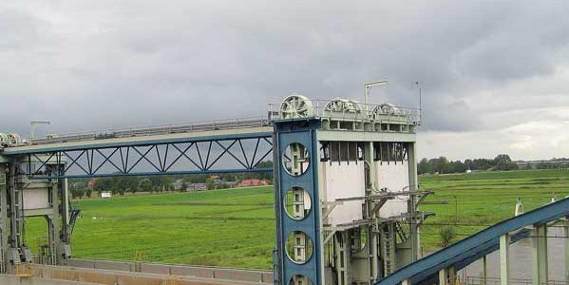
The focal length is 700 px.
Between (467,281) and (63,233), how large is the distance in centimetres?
2693

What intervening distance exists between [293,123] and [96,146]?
13.9 m

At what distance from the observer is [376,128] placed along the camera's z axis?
30.3 m

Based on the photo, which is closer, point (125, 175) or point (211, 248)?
point (125, 175)

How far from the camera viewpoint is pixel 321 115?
2610 cm

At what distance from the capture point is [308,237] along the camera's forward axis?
85.4ft

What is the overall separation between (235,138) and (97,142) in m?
9.65

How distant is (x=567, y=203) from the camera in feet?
70.1

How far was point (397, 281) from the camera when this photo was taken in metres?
24.3

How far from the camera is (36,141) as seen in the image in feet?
135

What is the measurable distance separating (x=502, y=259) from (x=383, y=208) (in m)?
8.70

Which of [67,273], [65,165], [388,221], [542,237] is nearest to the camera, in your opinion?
[542,237]

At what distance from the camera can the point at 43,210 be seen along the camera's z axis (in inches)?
1749

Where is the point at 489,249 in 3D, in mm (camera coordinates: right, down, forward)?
(7836, 4090, 27209)

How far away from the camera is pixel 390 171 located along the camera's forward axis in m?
31.2

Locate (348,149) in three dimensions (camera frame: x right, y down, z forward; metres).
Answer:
(2.57, 0.29, 28.61)

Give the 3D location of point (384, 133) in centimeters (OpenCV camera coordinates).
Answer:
(427, -38, 3037)

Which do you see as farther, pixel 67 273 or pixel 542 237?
pixel 67 273

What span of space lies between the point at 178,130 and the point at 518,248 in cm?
4887

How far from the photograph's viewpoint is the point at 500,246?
23.0 meters

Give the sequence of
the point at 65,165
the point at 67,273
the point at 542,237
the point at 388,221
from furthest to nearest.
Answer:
the point at 65,165 → the point at 67,273 → the point at 388,221 → the point at 542,237

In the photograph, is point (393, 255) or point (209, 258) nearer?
point (393, 255)

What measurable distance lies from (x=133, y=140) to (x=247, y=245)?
147 ft
